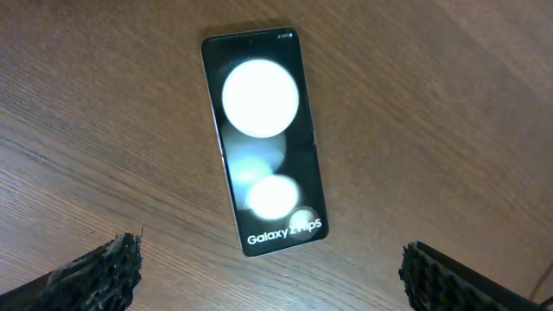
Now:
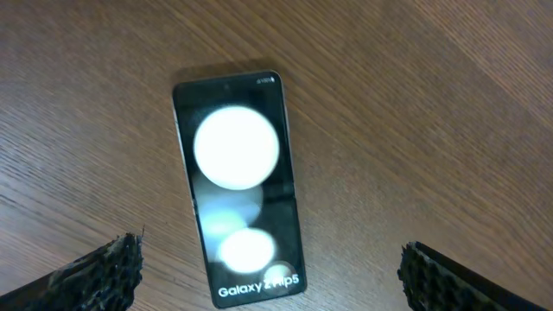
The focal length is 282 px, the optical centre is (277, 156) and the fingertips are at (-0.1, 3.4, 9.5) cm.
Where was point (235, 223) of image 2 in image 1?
[261, 170]
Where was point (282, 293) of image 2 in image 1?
[306, 238]
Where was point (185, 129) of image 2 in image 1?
[213, 80]
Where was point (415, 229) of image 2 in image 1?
[419, 173]
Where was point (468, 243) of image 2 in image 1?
[465, 185]
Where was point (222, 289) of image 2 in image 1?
[251, 237]
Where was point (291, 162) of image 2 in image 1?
[310, 112]
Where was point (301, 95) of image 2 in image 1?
[314, 51]
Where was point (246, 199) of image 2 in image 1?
[270, 146]
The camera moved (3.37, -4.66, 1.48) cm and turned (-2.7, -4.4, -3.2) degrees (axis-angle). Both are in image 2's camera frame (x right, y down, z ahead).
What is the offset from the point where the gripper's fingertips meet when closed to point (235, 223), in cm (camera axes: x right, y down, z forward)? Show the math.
Match in image 1: (261, 170)
Lens distortion: small
Without the rotation = (261, 170) rotated by (2.7, 4.4, 3.2) degrees = (282, 156)
Shift in y = 156 - 223 = -67 px
Pixels from centre = 156 - 156 = 0 px
Depth = (focal length × move down - pixels from centre × move ahead) / shift = (282 × (-4.66) - 0 × 1.48) / (-67) = (-1314.12 - 0) / (-67) = -1314.12 / (-67) = 19.6 cm
Right of the camera = (x - centre x) × depth / focal length = (235 - 277) × 19.6 / 282 = -2.9 cm
Down from the camera = (y - centre y) × depth / focal length = (223 - 156) × 19.6 / 282 = 4.7 cm
Offset = (right, down, depth) - fingertips = (-2.9, 4.7, 19.6) - (-0.1, 3.4, 9.5) = (-2.8, 1.3, 10.1) cm
Would closing now pinch that exact spot? no
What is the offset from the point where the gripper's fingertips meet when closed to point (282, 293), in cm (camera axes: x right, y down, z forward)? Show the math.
Match in image 1: (306, 238)
Lens distortion: small
Without the rotation = (306, 238) rotated by (2.7, 4.4, 3.2) degrees = (323, 227)
Shift in y = 227 - 293 = -66 px
Pixels from centre = 227 - 156 = 71 px
Depth = (focal length × move down - pixels from centre × move ahead) / shift = (282 × (-4.66) - 71 × 1.48) / (-66) = (-1314.12 - 105.08) / (-66) = -1419.2 / (-66) = 21.5 cm
Right of the camera ≈ 0.4 cm
Down from the camera ≈ 10.6 cm
Offset = (right, down, depth) - fingertips = (0.4, 10.6, 21.5) - (-0.1, 3.4, 9.5) = (0.5, 7.2, 12.0) cm
Would closing now pinch that exact spot? no
